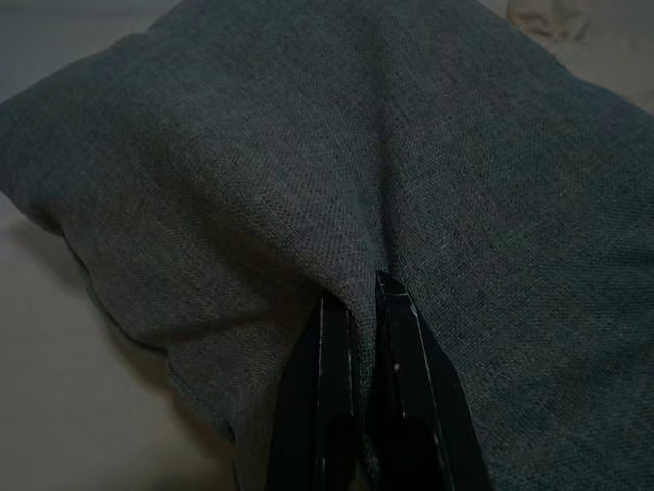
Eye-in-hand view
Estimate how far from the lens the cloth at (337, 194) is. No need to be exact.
10 cm.
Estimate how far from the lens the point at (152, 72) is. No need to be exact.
13 cm.
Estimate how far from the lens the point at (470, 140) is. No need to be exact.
12 cm.
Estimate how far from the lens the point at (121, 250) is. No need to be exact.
12 cm.
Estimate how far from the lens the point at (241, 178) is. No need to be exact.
10 cm.
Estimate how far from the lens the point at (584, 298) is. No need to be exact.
10 cm.
